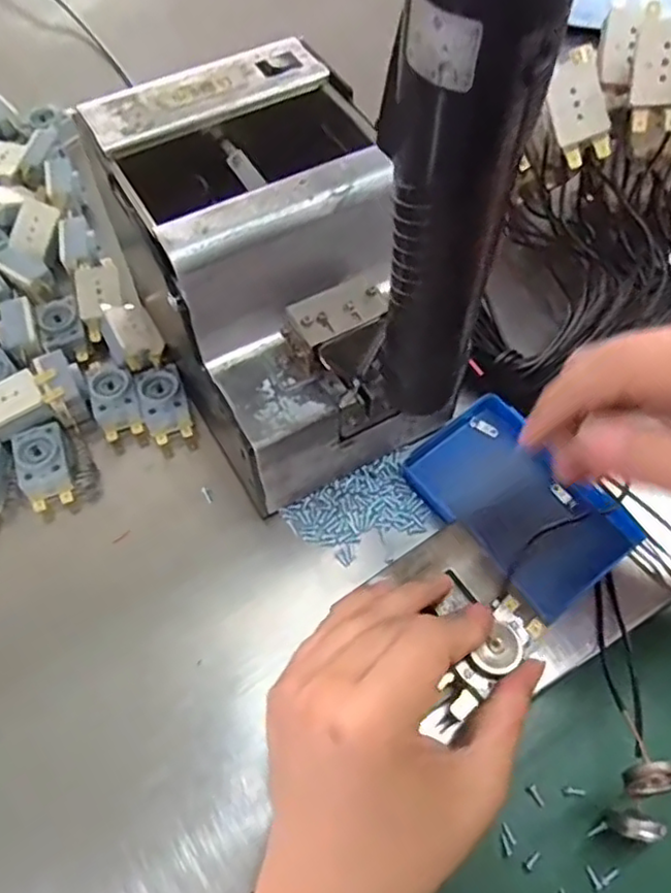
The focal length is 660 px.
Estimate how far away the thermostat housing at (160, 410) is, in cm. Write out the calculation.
Opposite edges: (145, 370), (166, 444)
True size ~ 4.5 cm
Size in pixels = sqrt((166 - 145)**2 + (444 - 370)**2) = 77 px
Distance = focal length * true size / size in pixels = 660 * 4.5 / 77 = 38.6 cm
